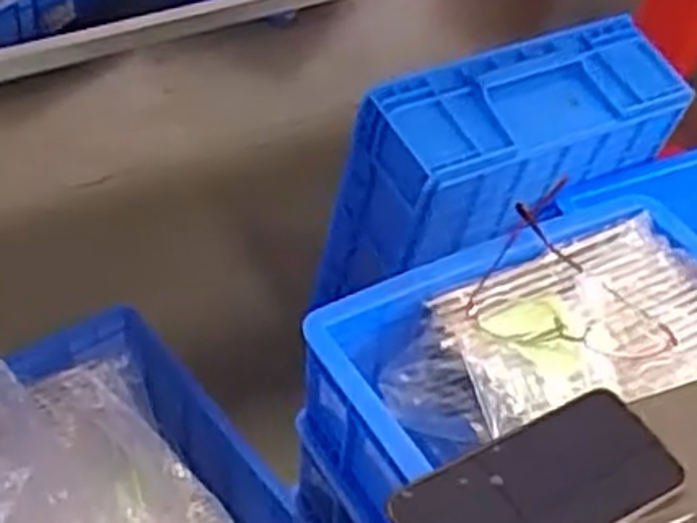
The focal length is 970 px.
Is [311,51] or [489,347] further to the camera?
[311,51]

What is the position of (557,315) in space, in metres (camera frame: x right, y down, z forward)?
(0.140, 0.037, 0.668)

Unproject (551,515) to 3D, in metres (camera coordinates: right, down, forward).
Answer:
(0.110, 0.139, 0.536)

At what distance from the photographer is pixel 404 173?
33.51 inches

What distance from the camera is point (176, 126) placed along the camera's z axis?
1.45 m

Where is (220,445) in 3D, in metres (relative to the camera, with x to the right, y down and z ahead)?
(-0.119, 0.171, 0.891)

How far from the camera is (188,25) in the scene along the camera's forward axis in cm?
143.5

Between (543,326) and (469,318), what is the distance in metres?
0.05

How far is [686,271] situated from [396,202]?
0.855ft

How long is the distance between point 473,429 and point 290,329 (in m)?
0.64

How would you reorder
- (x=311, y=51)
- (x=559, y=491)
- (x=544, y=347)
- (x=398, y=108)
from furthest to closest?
1. (x=311, y=51)
2. (x=398, y=108)
3. (x=544, y=347)
4. (x=559, y=491)

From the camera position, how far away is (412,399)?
2.185 feet

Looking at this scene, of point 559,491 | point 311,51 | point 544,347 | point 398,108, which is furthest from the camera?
point 311,51

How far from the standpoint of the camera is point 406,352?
66.9 cm

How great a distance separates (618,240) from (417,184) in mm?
181

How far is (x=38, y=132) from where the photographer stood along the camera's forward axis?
1489 millimetres

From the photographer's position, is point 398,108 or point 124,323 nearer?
point 398,108

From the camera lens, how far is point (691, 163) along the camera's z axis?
0.99 m

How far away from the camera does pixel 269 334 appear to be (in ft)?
4.17

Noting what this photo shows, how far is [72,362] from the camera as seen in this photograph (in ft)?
3.15

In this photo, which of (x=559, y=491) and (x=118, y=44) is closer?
(x=559, y=491)

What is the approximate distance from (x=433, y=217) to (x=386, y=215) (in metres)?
0.05

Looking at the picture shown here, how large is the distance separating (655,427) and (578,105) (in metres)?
0.40
